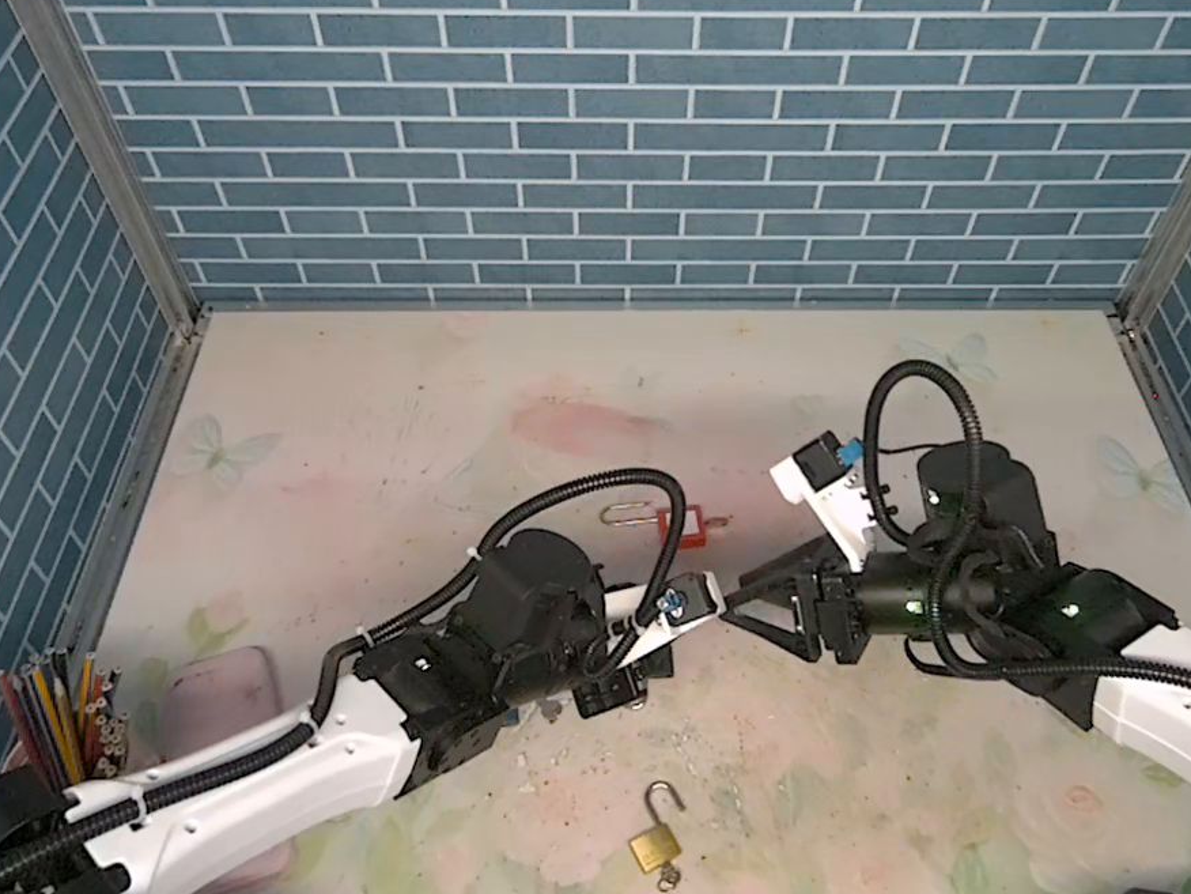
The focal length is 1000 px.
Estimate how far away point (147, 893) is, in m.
0.44
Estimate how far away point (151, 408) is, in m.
1.19
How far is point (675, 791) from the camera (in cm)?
86.2
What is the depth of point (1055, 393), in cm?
117.3
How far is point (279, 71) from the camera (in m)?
1.02
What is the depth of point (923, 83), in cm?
103.4
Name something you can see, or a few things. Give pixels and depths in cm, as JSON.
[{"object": "large brass padlock", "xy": [657, 849], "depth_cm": 84.2}]
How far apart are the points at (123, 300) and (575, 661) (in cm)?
75.9
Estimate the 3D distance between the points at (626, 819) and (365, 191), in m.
0.72
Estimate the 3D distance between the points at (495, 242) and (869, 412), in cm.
65.9
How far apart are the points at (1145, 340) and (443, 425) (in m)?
0.89
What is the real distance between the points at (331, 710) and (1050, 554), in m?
0.44
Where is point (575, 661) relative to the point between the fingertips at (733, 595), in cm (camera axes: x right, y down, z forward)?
-11.5, 3.6, -5.1
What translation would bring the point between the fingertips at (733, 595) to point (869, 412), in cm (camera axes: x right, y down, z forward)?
7.9, -13.7, -9.2
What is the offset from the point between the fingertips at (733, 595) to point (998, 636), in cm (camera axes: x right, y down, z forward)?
14.0, -0.6, -15.1
